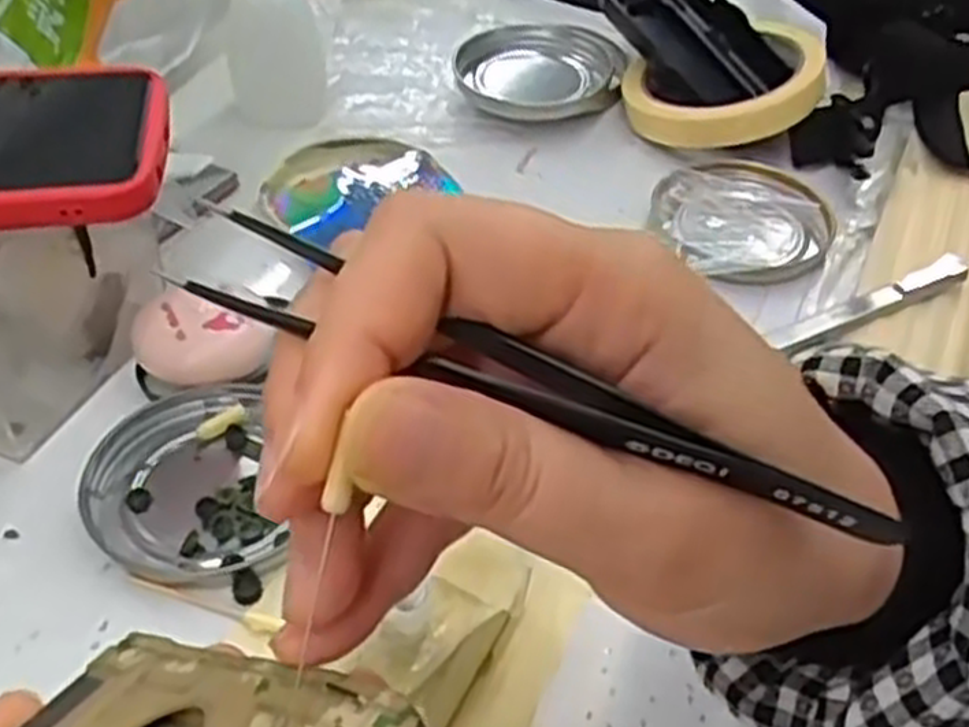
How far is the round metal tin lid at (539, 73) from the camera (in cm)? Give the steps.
Opposite edges: (452, 68), (626, 68)
True size ≈ 8.9 cm
Size in pixels = 626 - 452 = 174 px
Focal length ≈ 1030 px
Distance = focal length · true size / size in pixels = 1030 · 8.9 / 174 = 52.7 cm
